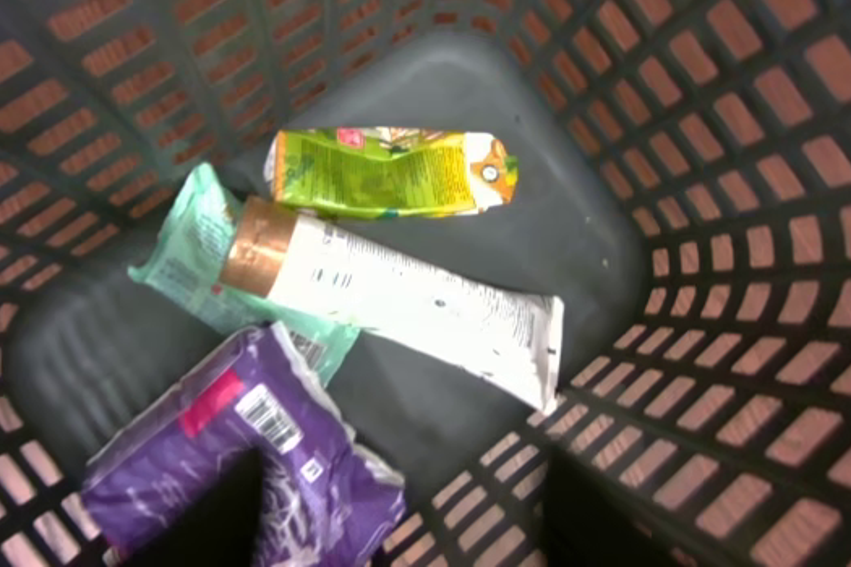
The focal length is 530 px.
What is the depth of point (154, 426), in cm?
25.3
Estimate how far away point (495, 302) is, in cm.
29.7
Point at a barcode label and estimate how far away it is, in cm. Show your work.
Position in the image: (256, 407)
Edges: (246, 394), (296, 444)
Size in the image = √((296 - 246)² + (444 - 394)²) = 71 px
Physical size ≈ 3.2 cm
Distance from the camera = focal length · physical size / size in the image = 530 · 3.2 / 71 = 23.9 cm
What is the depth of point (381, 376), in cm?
32.3
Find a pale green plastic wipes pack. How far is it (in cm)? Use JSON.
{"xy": [182, 269], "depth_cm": 30.5}
